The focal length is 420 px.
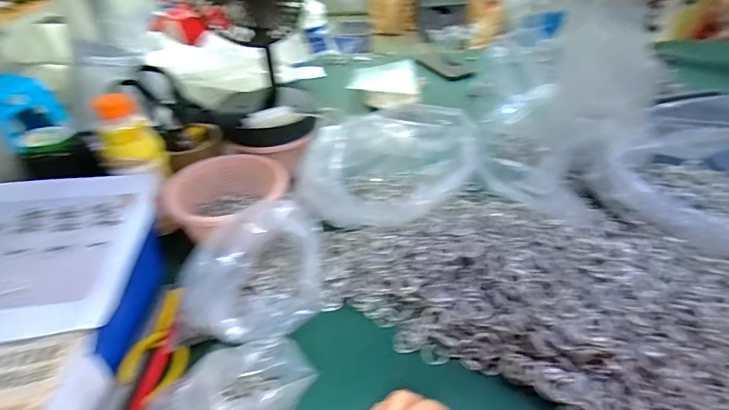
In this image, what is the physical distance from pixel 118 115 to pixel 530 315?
0.515 meters

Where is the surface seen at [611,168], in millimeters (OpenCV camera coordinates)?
(305, -45, 514)

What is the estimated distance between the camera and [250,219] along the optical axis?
456 mm

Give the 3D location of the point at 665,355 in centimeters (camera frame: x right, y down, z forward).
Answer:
(27.2, 13.6, 37.6)

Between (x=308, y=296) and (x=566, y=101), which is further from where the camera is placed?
(x=566, y=101)

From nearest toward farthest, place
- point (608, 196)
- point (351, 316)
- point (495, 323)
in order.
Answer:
1. point (495, 323)
2. point (351, 316)
3. point (608, 196)

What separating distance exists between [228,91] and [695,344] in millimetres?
691

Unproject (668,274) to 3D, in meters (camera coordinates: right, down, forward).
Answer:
(0.311, 0.071, 0.426)

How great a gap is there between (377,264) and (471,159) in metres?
0.180

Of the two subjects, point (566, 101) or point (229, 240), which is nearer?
point (229, 240)

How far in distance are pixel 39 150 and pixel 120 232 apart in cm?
15.3

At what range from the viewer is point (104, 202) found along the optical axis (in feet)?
1.574

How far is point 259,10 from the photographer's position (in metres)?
0.577

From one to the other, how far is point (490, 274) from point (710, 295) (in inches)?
8.29

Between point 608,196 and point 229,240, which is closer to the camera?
point 229,240

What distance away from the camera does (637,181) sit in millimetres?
488

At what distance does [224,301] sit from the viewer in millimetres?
413

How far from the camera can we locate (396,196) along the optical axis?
23.49 inches

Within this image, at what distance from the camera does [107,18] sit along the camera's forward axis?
2.275 feet

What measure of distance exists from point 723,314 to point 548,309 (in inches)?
6.52

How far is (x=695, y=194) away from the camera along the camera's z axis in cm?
48.0

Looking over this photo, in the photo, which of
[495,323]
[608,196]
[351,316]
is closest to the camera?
[495,323]

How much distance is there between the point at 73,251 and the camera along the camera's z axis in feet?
1.394
